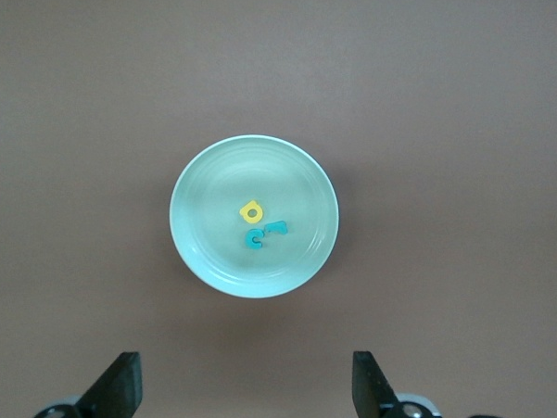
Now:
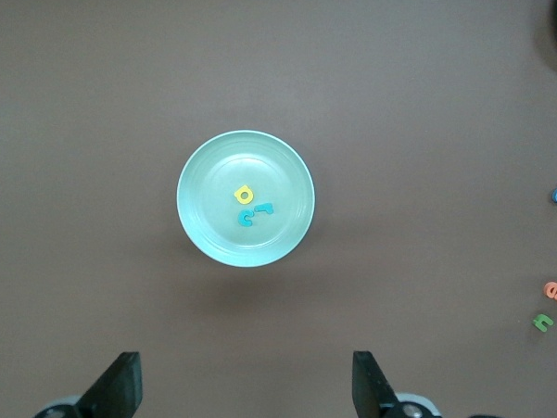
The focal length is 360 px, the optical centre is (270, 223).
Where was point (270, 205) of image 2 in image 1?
[283, 223]
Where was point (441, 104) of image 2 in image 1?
[500, 96]
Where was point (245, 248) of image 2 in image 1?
[253, 274]
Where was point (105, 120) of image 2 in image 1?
[78, 121]
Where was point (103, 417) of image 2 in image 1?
on the gripper
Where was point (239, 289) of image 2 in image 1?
[247, 319]
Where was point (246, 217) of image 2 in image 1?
[254, 238]
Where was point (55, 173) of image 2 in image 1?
[23, 187]
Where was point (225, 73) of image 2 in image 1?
[226, 60]
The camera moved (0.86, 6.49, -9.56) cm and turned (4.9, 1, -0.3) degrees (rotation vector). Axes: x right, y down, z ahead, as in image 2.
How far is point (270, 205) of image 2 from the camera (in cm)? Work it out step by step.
Same point in image 1: (283, 223)
Lens distortion: small
Corrected for the turn = (283, 223) rotated by (-4.9, -1, 0.3) degrees = (277, 254)
Parallax in y = 254 - 205 = 49 px
Pixels from centre = 254 - 223 = 31 px
Depth = (focal length * move down - pixels from centre * move ahead) / parallax = (360 * 6.49 - 31 * (-9.56)) / 49 = (2336.4 - (-296.36)) / 49 = 2632.76 / 49 = 53.7 cm
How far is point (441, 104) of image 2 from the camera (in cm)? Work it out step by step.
Same point in image 1: (500, 96)
Lens distortion: small
Corrected for the turn = (500, 96) rotated by (-4.9, -1, 0.3) degrees = (486, 132)
Parallax in x = 486 - 441 = 45 px
Pixels from centre = 486 - 270 = 216 px
Depth = (focal length * move right - pixels from centre * move ahead) / parallax = (360 * 0.86 - 216 * (-9.56)) / 45 = (309.6 - (-2064.96)) / 45 = 2374.56 / 45 = 52.8 cm
